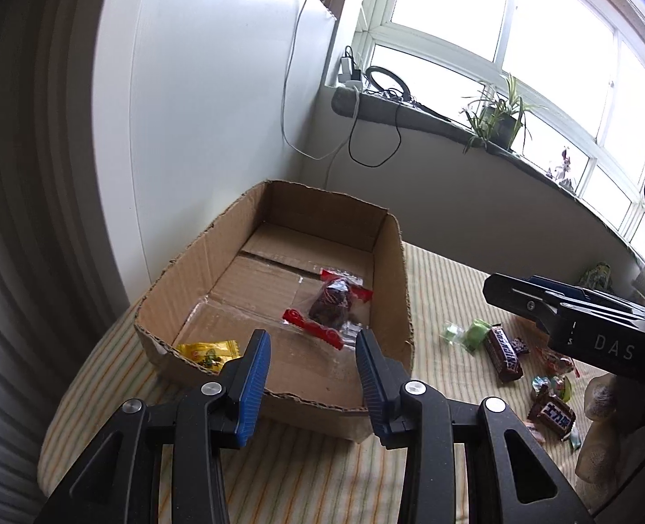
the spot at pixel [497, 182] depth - 65.1 cm.
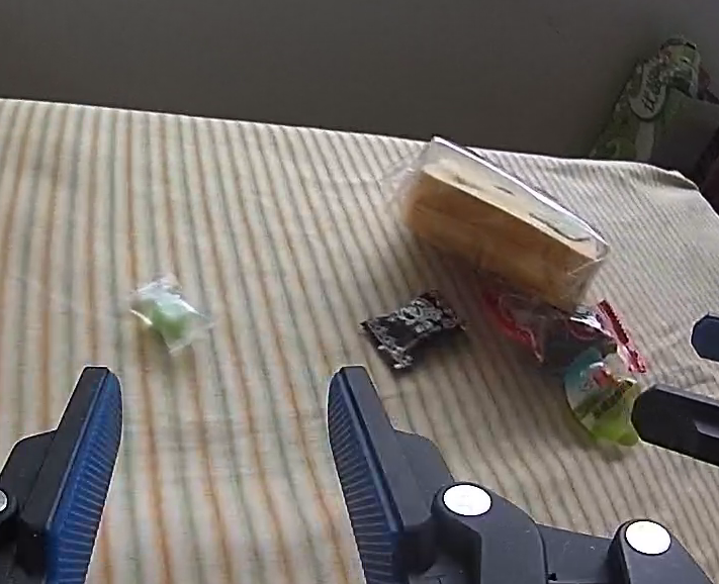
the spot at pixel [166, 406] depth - 21.6 cm.
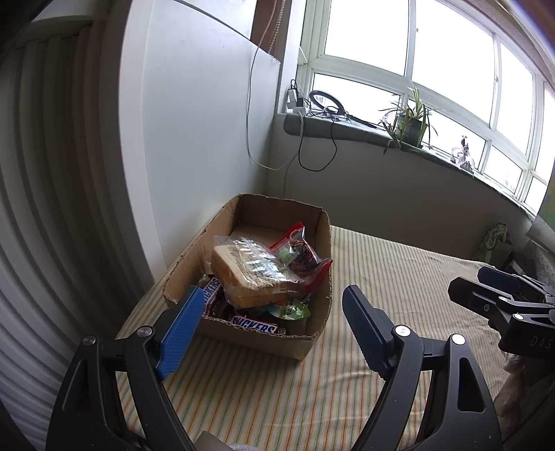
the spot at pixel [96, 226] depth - 23.8 cm.
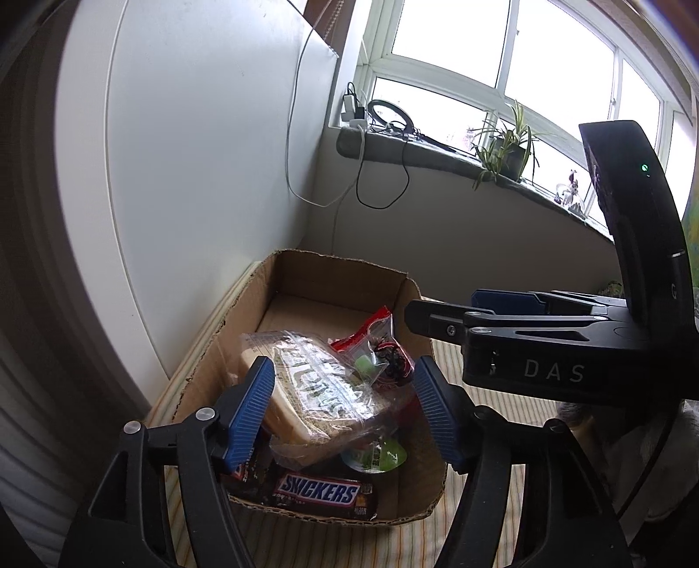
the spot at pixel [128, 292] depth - 14.3 cm.
